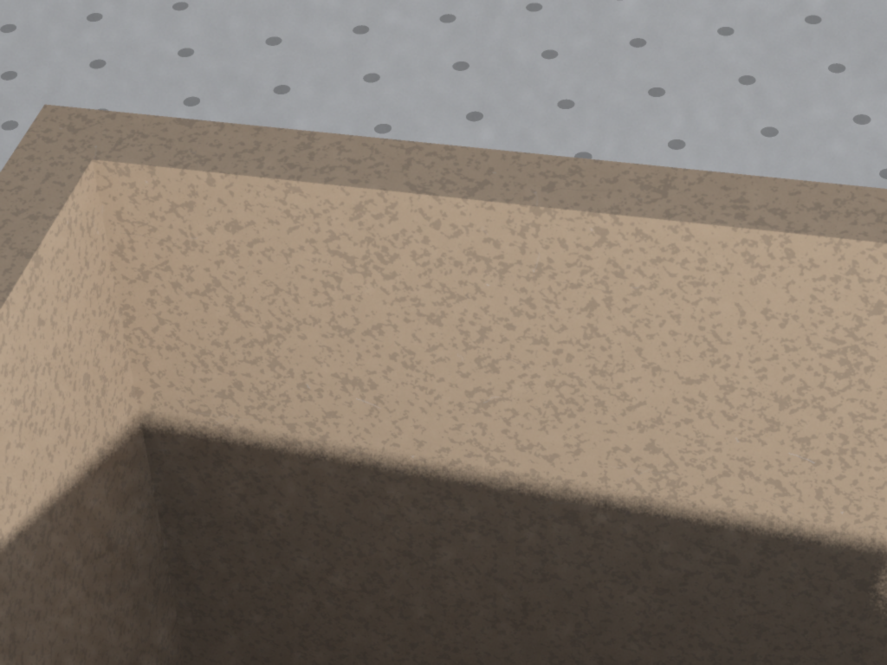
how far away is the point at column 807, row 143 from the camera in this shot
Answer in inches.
23.4
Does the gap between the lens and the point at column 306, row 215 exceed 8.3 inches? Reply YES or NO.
YES
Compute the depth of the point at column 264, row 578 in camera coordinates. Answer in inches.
14.0
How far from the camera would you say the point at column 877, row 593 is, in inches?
12.8
